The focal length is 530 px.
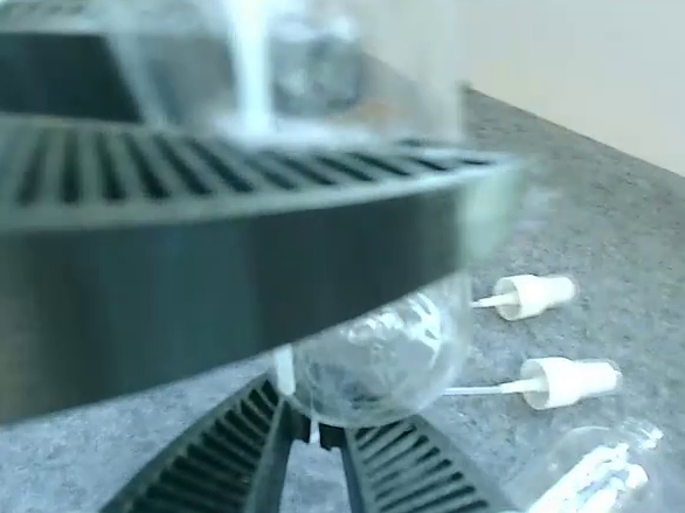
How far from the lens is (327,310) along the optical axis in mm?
61

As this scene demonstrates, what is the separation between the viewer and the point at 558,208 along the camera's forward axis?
384 millimetres

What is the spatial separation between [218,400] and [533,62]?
36.9 centimetres

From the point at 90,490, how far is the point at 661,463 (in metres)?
0.243

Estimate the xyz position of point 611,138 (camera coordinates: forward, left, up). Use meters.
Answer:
(0.421, -0.217, 0.095)

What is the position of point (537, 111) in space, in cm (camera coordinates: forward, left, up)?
(45.1, -16.7, 12.4)

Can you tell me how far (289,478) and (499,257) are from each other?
7.64 inches

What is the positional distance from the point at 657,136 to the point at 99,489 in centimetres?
42.8

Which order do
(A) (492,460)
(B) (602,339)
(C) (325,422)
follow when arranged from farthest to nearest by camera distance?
(B) (602,339) → (A) (492,460) → (C) (325,422)

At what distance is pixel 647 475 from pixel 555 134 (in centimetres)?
30.3

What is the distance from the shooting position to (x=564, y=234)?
14.18 inches

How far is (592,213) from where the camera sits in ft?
1.259

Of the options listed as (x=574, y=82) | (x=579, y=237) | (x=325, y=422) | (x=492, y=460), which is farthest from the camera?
(x=574, y=82)

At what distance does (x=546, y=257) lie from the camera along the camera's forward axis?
1.113ft

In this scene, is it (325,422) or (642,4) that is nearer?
(325,422)

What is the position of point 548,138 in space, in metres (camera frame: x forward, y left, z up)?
(0.454, -0.178, 0.102)

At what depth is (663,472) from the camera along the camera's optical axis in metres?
0.230

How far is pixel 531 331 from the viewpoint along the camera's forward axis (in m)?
0.289

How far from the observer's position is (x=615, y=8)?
1.255 feet

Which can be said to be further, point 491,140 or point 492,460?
point 491,140

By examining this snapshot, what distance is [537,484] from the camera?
0.221 meters

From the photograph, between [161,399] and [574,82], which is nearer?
[161,399]

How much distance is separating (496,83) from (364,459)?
0.439 meters
